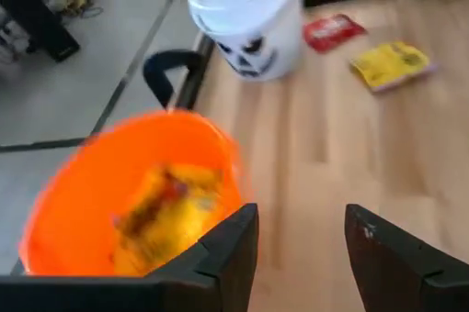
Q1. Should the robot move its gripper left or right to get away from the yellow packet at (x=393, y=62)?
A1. left

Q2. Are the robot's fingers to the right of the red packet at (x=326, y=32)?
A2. No.

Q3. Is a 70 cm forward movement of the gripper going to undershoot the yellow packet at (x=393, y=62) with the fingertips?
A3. No.

